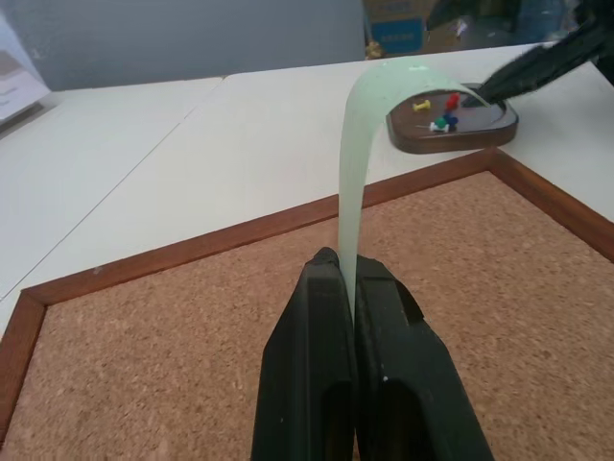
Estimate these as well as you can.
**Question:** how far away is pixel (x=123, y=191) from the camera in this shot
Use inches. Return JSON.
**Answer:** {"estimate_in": 12}

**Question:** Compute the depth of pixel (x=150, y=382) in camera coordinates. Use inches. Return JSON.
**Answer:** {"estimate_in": 6}

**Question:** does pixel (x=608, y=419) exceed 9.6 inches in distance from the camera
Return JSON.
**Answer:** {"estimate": false}

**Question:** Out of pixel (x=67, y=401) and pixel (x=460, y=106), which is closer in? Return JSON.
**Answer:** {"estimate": "pixel (x=67, y=401)"}

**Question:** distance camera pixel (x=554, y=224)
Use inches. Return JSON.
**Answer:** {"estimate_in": 7}

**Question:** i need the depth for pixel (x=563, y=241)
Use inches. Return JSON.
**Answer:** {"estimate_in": 7}

